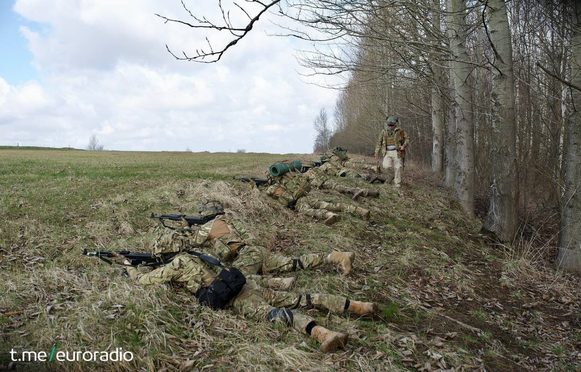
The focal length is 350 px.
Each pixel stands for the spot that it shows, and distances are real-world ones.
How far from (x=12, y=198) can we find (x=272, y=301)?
6.94m

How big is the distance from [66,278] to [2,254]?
193 cm

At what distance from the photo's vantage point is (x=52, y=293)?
13.6 ft

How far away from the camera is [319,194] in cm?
970

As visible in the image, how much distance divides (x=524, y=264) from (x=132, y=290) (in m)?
5.74

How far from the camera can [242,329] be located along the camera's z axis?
3.38 meters

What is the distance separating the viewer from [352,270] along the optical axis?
5.10 metres

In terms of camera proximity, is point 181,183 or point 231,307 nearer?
point 231,307

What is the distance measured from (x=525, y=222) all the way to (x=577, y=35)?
3.44 metres

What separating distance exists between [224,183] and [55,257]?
13.7ft

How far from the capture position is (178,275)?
3.89m

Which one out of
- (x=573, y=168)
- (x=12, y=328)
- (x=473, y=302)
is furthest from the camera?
(x=573, y=168)

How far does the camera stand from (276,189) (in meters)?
8.39

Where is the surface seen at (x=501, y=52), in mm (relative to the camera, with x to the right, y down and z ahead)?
(3704, -2336, 6105)

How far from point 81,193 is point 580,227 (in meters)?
9.99

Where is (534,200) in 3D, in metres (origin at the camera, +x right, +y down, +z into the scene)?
(6.14, 0.36, 8.74)

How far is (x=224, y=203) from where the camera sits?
7777mm

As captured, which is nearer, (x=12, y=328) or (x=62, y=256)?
(x=12, y=328)

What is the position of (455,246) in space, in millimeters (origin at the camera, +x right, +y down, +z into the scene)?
(3181, 1168, 6715)

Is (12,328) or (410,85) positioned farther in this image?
(410,85)

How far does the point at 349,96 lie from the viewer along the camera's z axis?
3462 centimetres

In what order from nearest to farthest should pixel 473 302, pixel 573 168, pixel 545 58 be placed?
pixel 473 302, pixel 573 168, pixel 545 58

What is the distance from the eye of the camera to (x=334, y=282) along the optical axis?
15.3 ft
